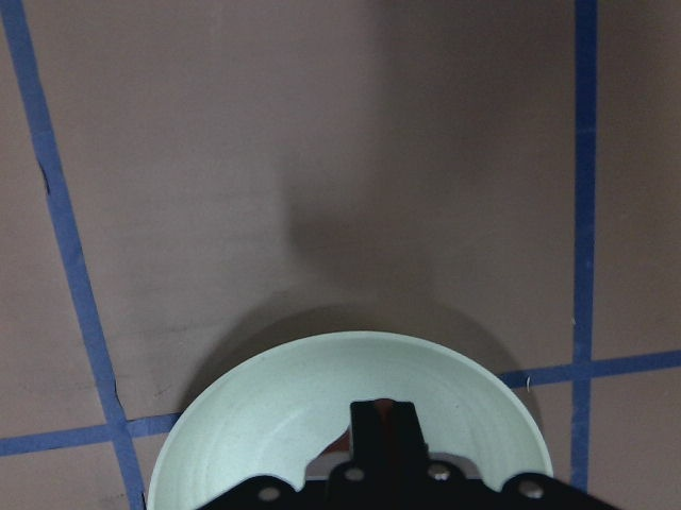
[request] Where in the image do you see the plate, and how far from the camera (in cm)?
[reply] x=277, y=425, 25.5 cm
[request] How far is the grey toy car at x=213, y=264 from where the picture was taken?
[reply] I can't see the grey toy car here.
[request] What's the as-the-crow-flies distance from point x=275, y=97 to point x=254, y=65?
[reply] 1.6 cm
[request] Need depth of point x=437, y=269 from the camera.
[reply] 24.4 cm
